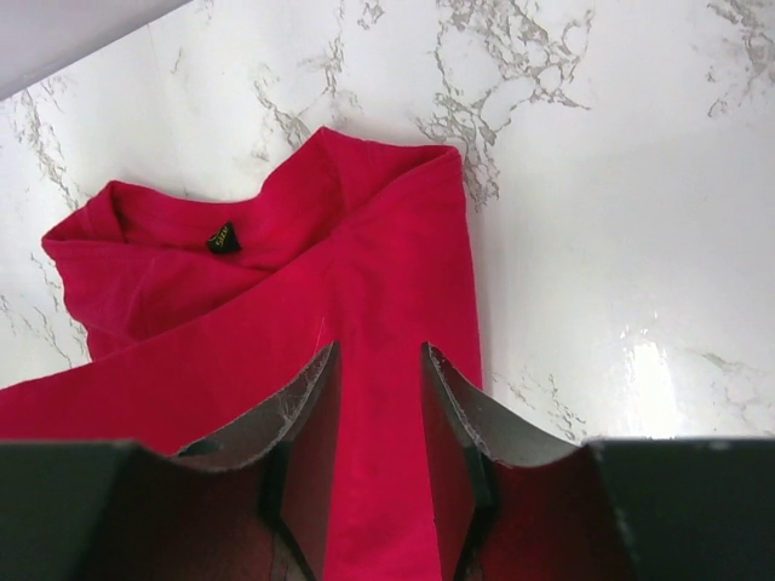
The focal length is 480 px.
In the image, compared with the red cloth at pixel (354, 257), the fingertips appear lower.
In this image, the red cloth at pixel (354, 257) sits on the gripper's left.
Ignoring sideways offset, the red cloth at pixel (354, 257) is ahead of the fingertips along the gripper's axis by 6.1 cm.
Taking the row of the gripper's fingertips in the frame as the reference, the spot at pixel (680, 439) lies below it.
